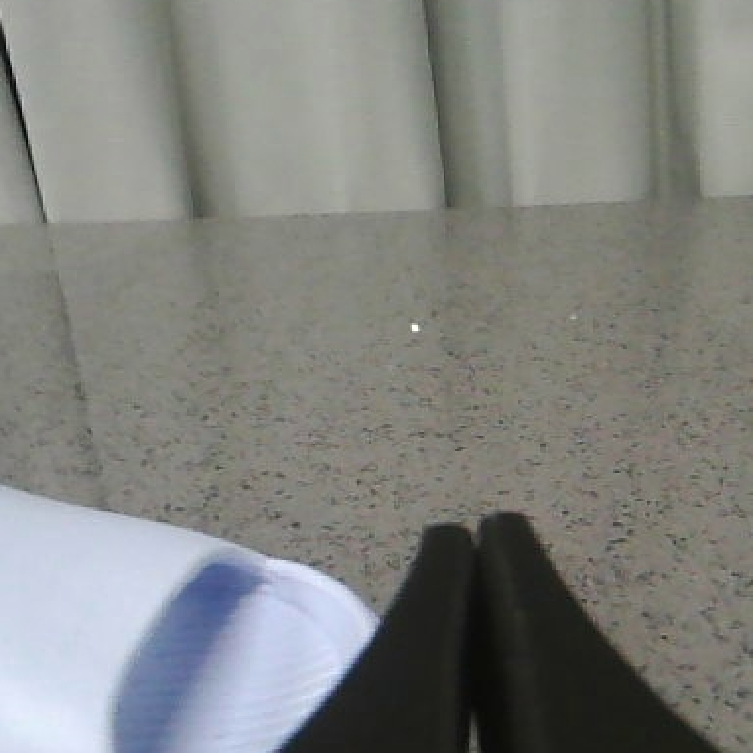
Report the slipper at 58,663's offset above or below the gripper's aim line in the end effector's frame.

Down by 5.3 cm.

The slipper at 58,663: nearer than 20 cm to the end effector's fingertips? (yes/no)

Yes.

